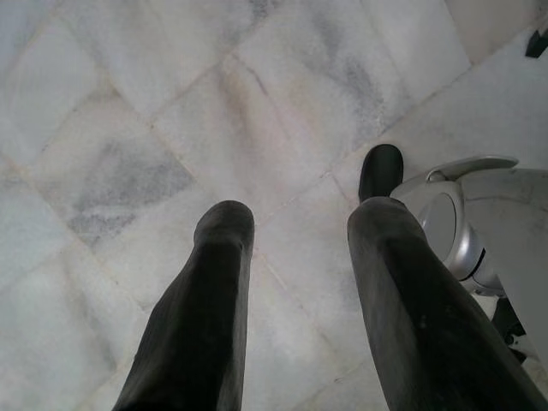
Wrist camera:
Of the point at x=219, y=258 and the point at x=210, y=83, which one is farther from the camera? The point at x=210, y=83.
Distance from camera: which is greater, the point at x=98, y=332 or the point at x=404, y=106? The point at x=98, y=332.
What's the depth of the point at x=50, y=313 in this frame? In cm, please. 65.0 cm.
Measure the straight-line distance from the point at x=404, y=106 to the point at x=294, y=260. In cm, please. 31.6 cm.
